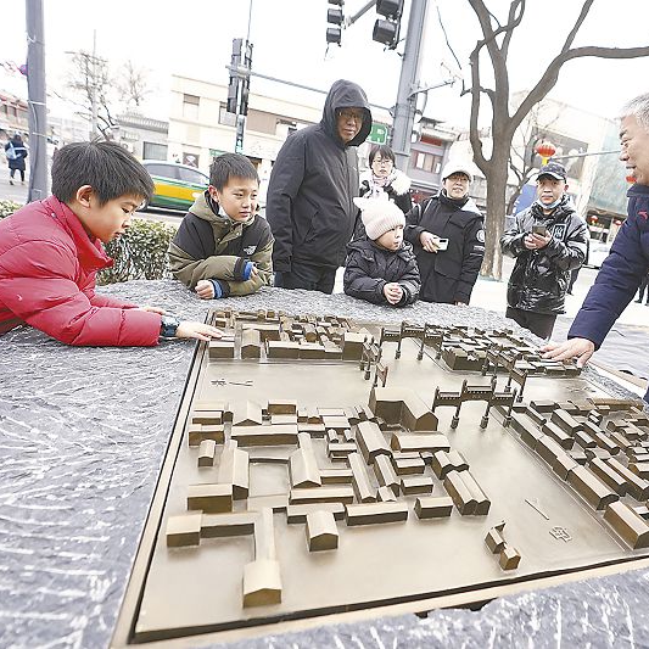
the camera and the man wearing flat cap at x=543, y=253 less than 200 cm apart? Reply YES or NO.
NO

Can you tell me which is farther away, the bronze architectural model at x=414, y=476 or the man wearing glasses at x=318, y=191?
The man wearing glasses is the more distant one.

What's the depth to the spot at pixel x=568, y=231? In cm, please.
About 305.3 cm.

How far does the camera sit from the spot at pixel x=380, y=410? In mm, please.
Approximately 1306 mm.

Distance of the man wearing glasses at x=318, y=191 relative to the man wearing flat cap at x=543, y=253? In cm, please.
About 117.9 cm.

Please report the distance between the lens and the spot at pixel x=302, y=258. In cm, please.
Somewhere near 271.1 cm.

